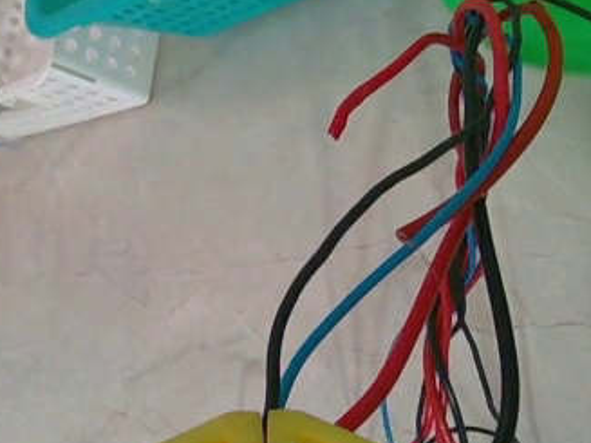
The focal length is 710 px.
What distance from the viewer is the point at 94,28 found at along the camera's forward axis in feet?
1.441

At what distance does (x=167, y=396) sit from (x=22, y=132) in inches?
11.27

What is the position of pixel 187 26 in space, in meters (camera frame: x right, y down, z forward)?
(-0.065, -0.117, 0.418)

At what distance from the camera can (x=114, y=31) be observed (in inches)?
17.76

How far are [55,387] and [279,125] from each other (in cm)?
24.6

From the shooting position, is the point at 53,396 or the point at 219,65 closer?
the point at 219,65

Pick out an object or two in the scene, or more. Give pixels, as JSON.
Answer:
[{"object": "red cables", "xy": [501, 91]}]

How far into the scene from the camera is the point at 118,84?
0.454 m

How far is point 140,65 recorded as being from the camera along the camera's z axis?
0.468 metres

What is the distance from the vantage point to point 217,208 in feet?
1.350

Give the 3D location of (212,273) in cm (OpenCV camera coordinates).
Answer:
(-4.7, 2.9, 40.4)

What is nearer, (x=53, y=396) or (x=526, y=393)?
(x=526, y=393)

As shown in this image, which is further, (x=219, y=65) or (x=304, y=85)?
(x=219, y=65)

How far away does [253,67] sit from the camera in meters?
0.416

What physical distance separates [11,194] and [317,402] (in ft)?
1.203

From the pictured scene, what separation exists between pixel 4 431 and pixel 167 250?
0.207 metres

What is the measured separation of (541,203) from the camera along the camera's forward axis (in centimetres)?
28.7

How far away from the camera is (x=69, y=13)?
361 mm
